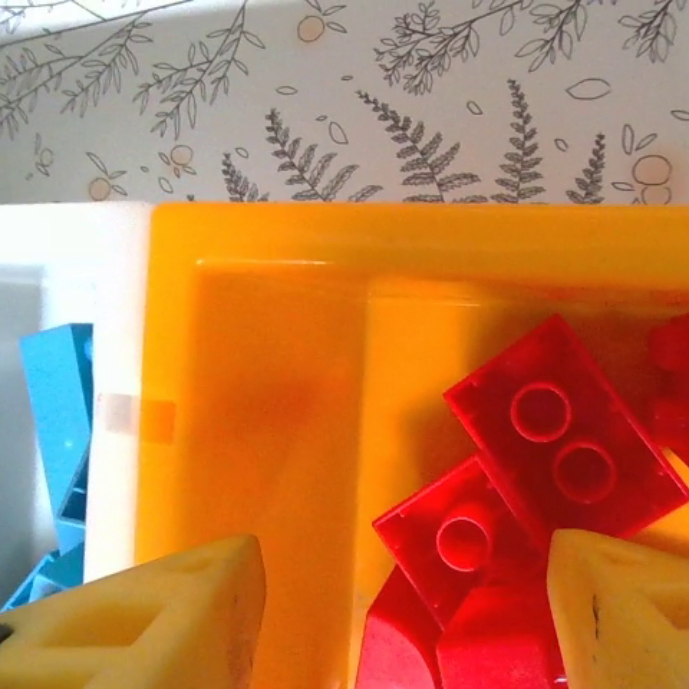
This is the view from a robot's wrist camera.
tip-to-orange bin at x=313, y=329 offset	Left by 20 mm, up by 22 mm, forward by 44 mm.
